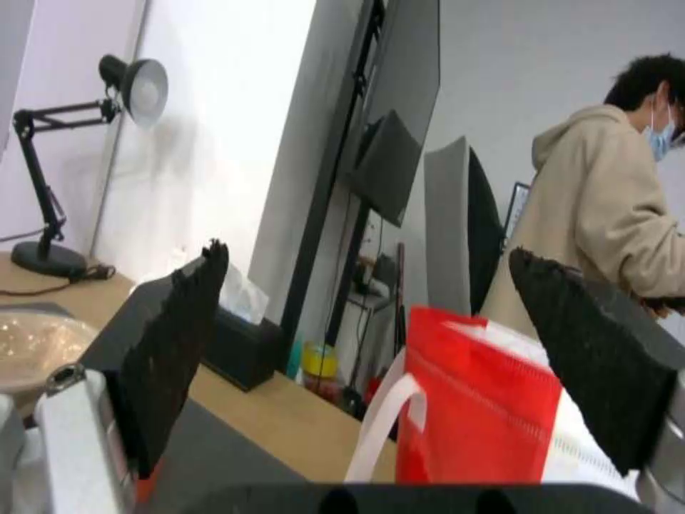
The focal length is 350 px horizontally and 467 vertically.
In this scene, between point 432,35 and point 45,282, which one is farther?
point 432,35

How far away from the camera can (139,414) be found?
76 millimetres

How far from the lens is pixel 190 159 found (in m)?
0.973

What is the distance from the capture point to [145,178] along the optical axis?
40.07 inches

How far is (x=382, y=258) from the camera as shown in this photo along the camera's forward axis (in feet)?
8.362

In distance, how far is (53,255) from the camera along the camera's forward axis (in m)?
0.862

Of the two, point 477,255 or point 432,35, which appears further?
point 477,255

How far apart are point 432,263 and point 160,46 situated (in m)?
1.515

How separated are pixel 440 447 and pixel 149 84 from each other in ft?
2.924

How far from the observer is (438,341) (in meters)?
0.252

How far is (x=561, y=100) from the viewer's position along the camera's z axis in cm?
247.0

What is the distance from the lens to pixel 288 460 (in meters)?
0.625

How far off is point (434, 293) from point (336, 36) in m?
1.323

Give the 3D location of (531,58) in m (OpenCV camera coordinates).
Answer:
(1.387, -1.093, 2.534)

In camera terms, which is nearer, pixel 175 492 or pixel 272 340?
pixel 175 492

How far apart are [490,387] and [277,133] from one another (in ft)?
2.591

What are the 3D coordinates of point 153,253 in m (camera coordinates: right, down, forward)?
(-0.551, -0.004, 1.003)
